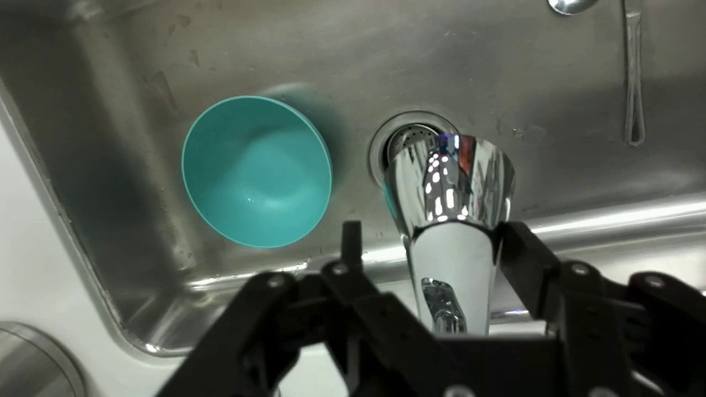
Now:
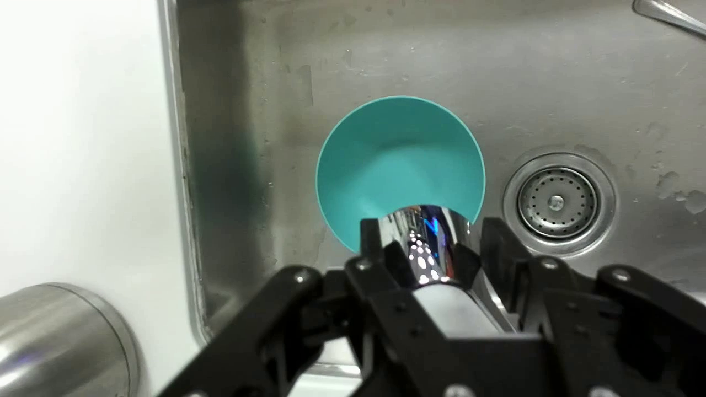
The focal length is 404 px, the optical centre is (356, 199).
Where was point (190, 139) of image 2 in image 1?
[55, 179]
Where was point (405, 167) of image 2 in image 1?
[274, 152]
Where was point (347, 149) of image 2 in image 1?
[211, 150]
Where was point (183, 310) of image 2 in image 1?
[100, 322]
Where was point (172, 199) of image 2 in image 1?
[55, 236]
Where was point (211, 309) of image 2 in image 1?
[127, 314]
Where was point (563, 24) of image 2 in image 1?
out of view
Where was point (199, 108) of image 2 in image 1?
[57, 147]
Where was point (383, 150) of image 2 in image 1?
[250, 141]
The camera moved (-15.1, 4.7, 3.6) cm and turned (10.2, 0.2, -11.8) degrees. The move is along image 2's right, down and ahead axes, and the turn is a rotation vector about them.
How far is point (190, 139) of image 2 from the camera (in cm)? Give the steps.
Match in image 1: (55, 179)
Lens distortion: small
With the camera's turn undone = (55, 179) rotated by (-10.2, -0.2, 11.8) degrees = (58, 189)
Shift in x = 58 - 190 = -132 px
Pixels from centre = 58 - 356 = -298 px
Depth = (focal length * move right - pixels from centre * move ahead) / shift = (404 * (-15.1) - (-298) * 3.6) / (-132) = (-6100.4 - (-1072.8)) / (-132) = -5027.6 / (-132) = 38.1 cm
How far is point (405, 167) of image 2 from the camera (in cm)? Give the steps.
Match in image 1: (274, 152)
Lens distortion: small
With the camera's turn undone = (274, 152) rotated by (-10.2, -0.2, 11.8) degrees = (277, 208)
Shift in x = 277 - 405 = -128 px
Pixels from centre = 277 - 356 = -79 px
Depth = (focal length * move right - pixels from centre * move ahead) / shift = (404 * (-15.1) - (-79) * 3.6) / (-128) = (-6100.4 - (-284.4)) / (-128) = -5816 / (-128) = 45.4 cm
